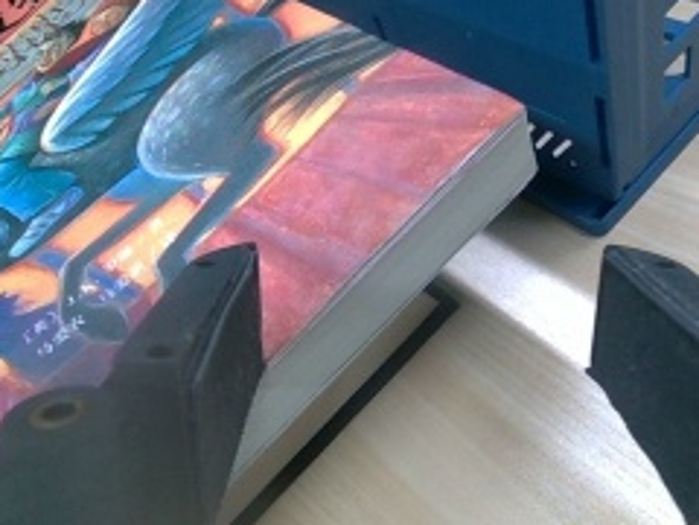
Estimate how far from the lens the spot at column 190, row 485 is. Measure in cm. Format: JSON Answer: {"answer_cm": 7.0}
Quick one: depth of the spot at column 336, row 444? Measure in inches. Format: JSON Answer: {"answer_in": 6.9}
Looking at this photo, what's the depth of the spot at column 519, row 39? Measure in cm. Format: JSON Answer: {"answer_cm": 15.0}
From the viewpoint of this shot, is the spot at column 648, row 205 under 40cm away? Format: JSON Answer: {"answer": true}
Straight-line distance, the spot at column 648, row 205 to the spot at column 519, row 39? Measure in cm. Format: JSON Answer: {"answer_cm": 6.6}
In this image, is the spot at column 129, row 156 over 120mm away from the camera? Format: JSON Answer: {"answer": true}
